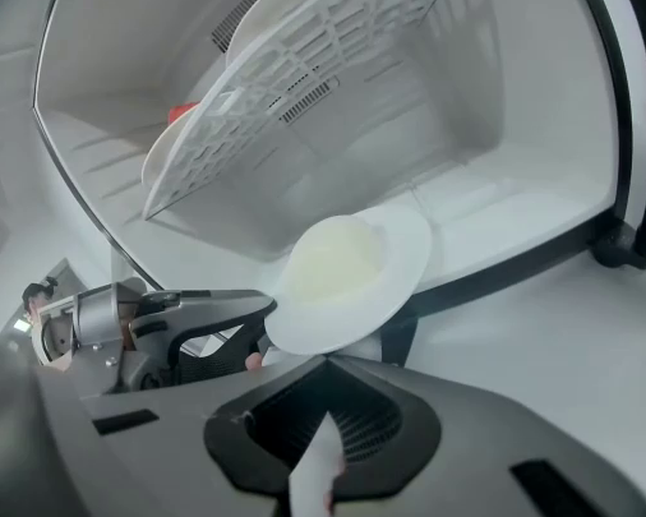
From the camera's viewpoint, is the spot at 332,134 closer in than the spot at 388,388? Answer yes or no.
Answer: No.
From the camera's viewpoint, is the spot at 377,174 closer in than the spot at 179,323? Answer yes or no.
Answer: No.
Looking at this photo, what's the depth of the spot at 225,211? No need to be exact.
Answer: 0.27 m.
